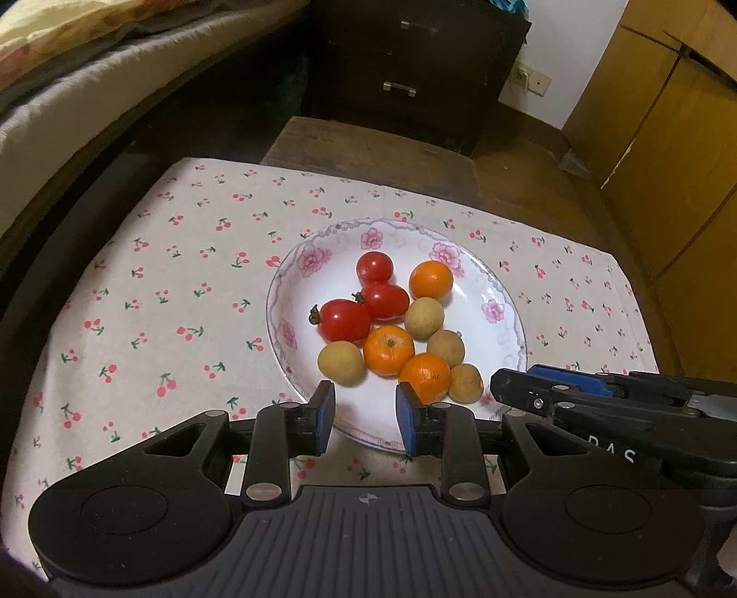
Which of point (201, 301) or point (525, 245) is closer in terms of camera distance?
point (201, 301)

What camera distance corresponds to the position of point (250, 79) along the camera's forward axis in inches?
19.39

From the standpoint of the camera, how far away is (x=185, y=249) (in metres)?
0.256

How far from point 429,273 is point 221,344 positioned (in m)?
0.157

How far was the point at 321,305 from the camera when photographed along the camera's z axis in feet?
0.804

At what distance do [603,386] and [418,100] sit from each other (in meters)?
0.942

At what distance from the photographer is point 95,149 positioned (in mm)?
206

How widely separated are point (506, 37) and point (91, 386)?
1050 millimetres

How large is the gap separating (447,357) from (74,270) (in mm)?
299

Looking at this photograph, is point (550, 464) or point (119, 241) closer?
point (550, 464)

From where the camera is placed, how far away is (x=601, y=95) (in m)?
0.854

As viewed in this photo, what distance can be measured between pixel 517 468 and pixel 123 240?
1.036 feet

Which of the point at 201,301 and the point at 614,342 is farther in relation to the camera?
the point at 614,342

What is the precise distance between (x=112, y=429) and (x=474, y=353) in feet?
0.856

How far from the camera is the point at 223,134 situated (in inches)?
17.99

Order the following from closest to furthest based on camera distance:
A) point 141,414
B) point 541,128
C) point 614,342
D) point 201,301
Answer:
1. point 141,414
2. point 201,301
3. point 614,342
4. point 541,128

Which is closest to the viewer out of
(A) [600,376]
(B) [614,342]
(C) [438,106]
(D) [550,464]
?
(D) [550,464]

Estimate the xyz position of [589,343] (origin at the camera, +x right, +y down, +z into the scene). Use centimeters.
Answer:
(22.5, 3.3, 29.6)

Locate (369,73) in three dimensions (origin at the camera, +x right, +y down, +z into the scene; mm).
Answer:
(7, -652, 785)

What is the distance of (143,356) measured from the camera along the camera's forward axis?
0.646 ft

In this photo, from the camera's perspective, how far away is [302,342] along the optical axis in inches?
8.68

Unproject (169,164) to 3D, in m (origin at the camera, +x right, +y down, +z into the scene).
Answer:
(-0.225, -0.166, 0.319)

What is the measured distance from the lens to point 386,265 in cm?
25.4
